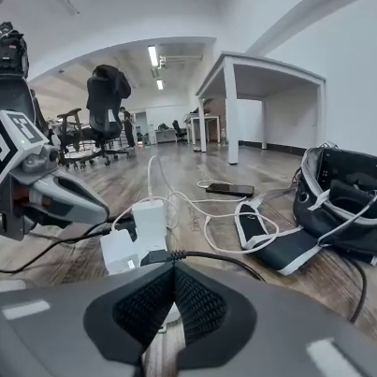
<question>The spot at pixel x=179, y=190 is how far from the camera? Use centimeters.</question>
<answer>55.0 centimeters.</answer>
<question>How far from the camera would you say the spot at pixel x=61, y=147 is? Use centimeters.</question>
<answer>143.9 centimeters.</answer>
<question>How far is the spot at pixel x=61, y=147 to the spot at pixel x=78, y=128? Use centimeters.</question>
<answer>34.8 centimeters.</answer>
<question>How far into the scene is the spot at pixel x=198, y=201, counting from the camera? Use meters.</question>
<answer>0.437 meters.</answer>
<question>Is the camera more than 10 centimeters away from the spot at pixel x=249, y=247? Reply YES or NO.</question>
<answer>YES.</answer>
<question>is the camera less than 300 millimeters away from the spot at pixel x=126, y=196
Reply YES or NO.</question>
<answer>NO.</answer>
